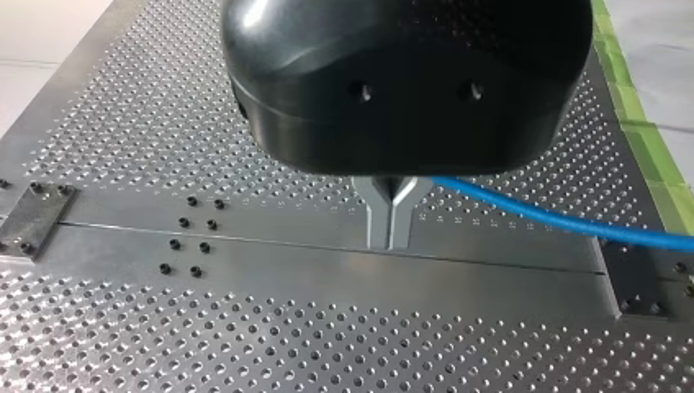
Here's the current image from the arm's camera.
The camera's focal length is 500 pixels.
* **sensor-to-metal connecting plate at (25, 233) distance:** 50.9 cm.
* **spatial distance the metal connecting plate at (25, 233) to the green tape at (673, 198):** 72.3 cm.
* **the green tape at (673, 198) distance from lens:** 59.6 cm.
